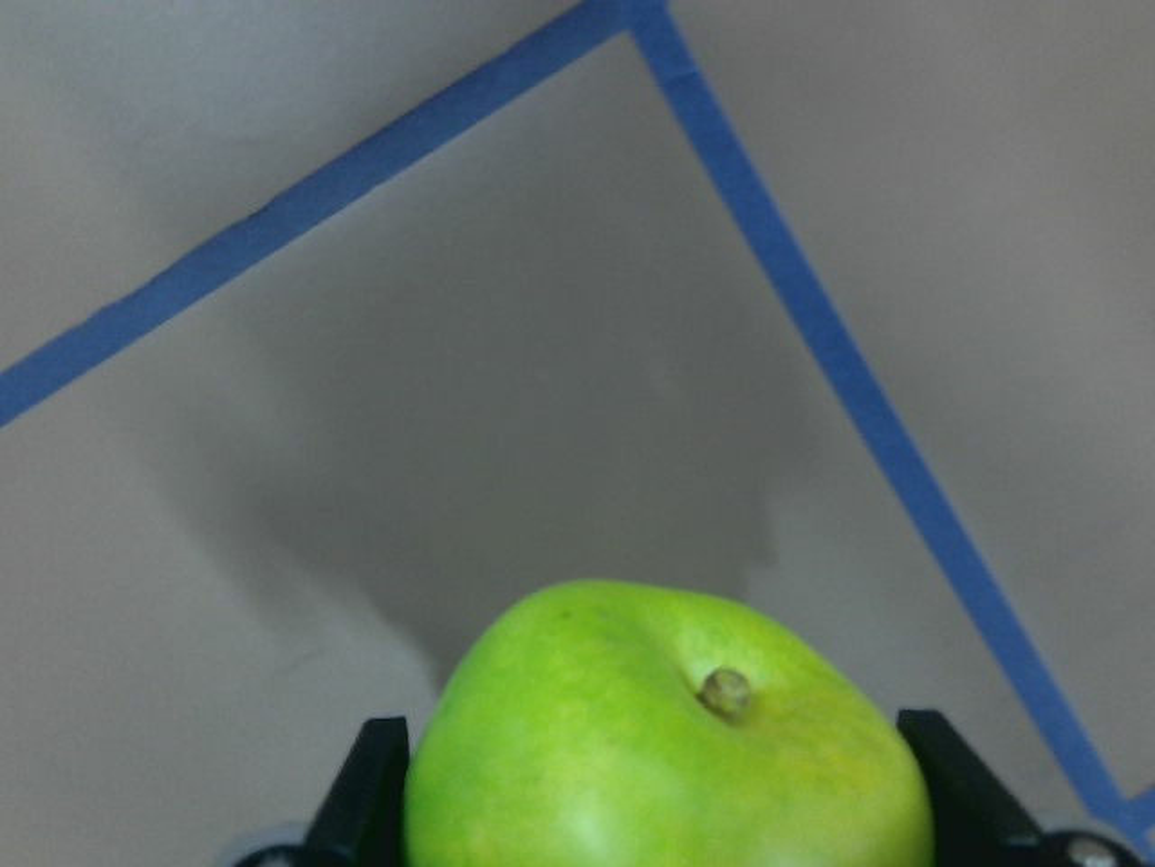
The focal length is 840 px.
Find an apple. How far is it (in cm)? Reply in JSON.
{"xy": [623, 723], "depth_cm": 13.3}
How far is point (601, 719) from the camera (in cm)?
13.3
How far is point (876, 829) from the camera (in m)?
0.125
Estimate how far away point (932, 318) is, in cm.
19.5
